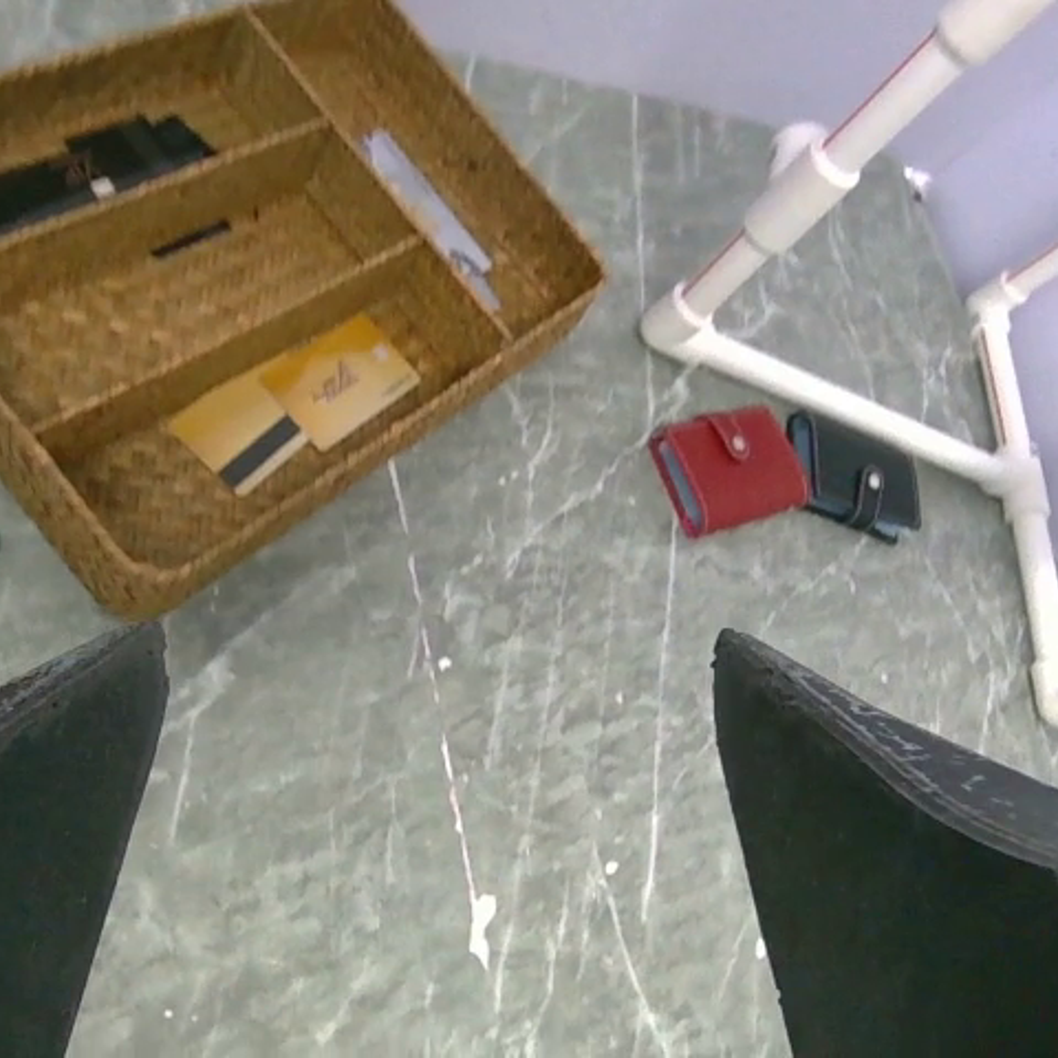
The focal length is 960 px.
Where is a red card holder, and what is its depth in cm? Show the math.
Location: (732, 472)
Opposite edges: (712, 414), (745, 521)
Size in pixels = √((745 − 712)² + (521 − 414)²) = 112 px
Physical size ≈ 7.5 cm
Depth = focal length × physical size / size in pixels = 960 × 7.5 / 112 = 64.3 cm
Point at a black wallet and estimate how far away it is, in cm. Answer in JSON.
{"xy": [862, 474], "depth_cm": 68.7}
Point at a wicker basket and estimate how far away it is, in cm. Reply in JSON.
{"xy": [65, 331], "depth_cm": 48.4}
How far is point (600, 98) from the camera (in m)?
0.748
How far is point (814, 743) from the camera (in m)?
0.104
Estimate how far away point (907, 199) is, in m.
0.904
